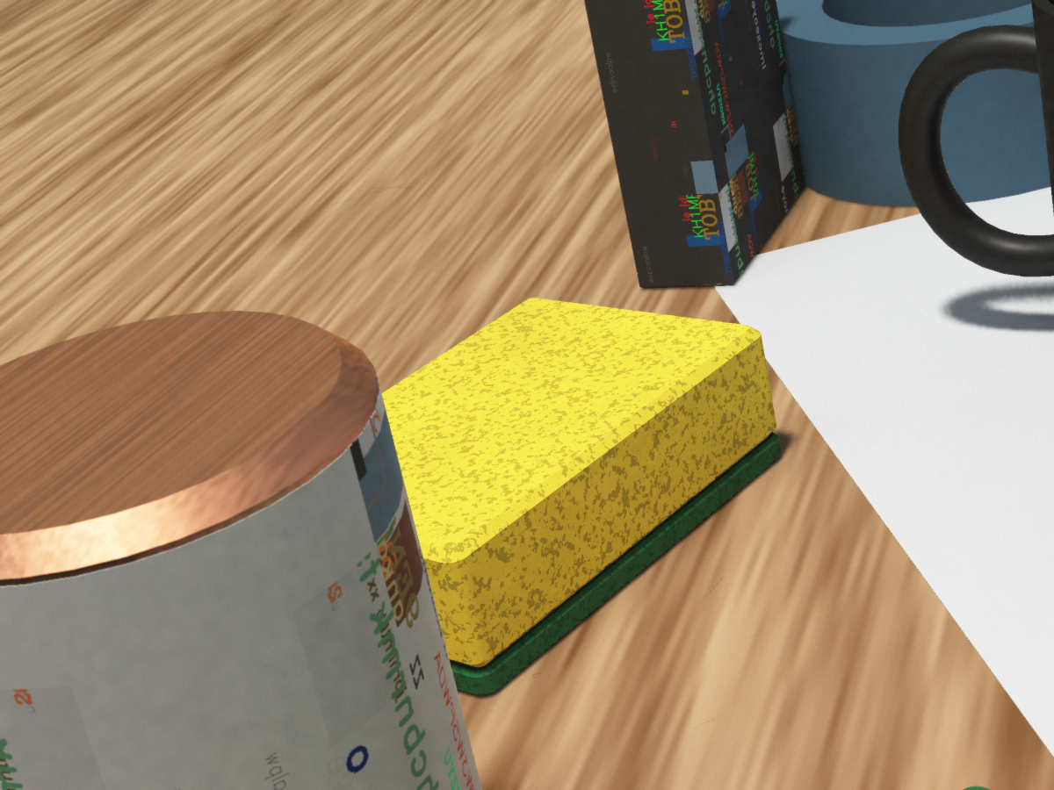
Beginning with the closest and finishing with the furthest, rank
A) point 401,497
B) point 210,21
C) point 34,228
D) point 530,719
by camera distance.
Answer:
point 401,497, point 530,719, point 34,228, point 210,21

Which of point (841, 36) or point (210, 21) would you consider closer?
point (841, 36)

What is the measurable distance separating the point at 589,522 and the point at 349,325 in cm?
19.5

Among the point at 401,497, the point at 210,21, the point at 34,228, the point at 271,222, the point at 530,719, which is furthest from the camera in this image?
the point at 210,21

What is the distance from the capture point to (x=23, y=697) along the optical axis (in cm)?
26.2

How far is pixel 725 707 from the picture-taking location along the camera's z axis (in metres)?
0.39

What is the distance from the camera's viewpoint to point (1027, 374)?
486 mm

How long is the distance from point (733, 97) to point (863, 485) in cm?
15.4

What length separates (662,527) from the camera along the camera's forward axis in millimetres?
443

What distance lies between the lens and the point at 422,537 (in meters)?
0.40

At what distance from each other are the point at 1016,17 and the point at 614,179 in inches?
5.78

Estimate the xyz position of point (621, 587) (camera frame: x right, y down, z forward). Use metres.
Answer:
(0.020, 0.040, 0.434)

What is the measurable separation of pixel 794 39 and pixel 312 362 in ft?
1.14

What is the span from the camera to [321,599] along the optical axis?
0.27 meters

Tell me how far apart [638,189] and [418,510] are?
7.07 inches

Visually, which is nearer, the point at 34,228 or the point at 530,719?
the point at 530,719

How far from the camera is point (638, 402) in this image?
437 mm

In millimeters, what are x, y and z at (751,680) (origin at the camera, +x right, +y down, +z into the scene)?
(42, 54, 394)

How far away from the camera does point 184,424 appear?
276mm

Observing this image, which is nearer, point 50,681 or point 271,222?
point 50,681

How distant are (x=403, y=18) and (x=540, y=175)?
258 mm

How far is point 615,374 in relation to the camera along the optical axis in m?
0.45

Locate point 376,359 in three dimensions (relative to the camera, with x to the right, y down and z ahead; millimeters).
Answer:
(-41, -10, 574)
